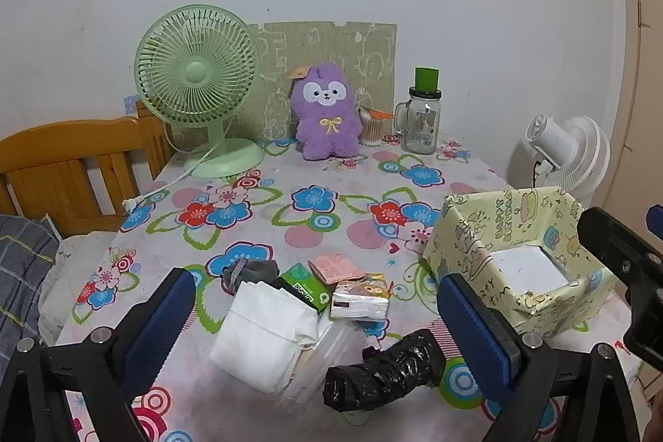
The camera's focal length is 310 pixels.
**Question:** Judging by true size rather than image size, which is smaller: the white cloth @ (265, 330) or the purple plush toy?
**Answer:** The white cloth.

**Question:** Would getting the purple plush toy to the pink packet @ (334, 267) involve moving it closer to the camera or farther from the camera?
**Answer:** Closer.

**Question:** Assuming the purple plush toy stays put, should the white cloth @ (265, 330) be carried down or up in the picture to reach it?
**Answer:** Up.

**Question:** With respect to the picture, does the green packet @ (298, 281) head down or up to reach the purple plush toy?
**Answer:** Up.

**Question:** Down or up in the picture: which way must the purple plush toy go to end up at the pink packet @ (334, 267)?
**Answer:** Down.

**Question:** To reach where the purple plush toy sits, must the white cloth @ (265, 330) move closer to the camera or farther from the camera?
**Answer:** Farther.

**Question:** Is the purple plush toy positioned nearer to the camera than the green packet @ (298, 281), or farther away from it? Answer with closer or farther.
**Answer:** Farther.

